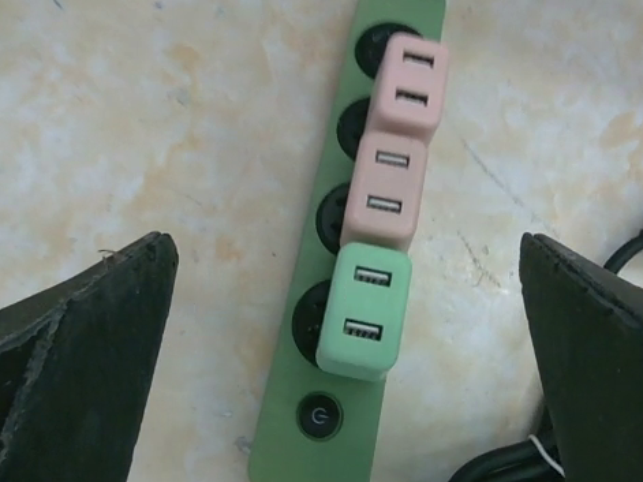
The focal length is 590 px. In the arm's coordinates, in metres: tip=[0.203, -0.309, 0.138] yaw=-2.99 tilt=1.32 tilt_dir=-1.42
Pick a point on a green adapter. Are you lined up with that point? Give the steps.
Green adapter: at (358, 350)
Spot straight below the gripper: (344, 296)
Error right in the image ≈ 0.005 m
Error up in the image ≈ -0.017 m
Image right, in the arm's axes = (cos(yaw), sin(yaw)) = (cos(-2.99), sin(-2.99)) = (-0.989, -0.151)
Image up, in the arm's axes = (-sin(yaw), cos(yaw)) = (0.151, -0.989)
Move = error right * image right + error up * image up = 0.005 * (-0.989, -0.151) + (-0.017) * (0.151, -0.989) = (-0.008, 0.016) m
Goal = tip + move = (0.203, -0.309) + (-0.008, 0.016) = (0.195, -0.293) m
Distance to move = sqrt((-0.008)^2 + 0.016^2) = 0.018 m
Lined up (within 0.02 m)? 0.018 < 0.02, so yes
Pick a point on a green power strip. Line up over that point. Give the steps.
Green power strip: at (313, 448)
Spot straight below the gripper: (344, 296)
Error right in the image ≈ -0.012 m
Error up in the image ≈ -0.045 m
Image right, in the arm's axes = (cos(yaw), sin(yaw)) = (cos(-2.99), sin(-2.99)) = (-0.989, -0.151)
Image up, in the arm's axes = (-sin(yaw), cos(yaw)) = (0.151, -0.989)
Move = error right * image right + error up * image up = -0.012 * (-0.989, -0.151) + (-0.045) * (0.151, -0.989) = (0.005, 0.046) m
Goal = tip + move = (0.203, -0.309) + (0.005, 0.046) = (0.208, -0.263) m
Distance to move = sqrt(0.005^2 + 0.046^2) = 0.046 m
Lined up before moving (within 0.02 m)? 0.046 >= 0.02, so no
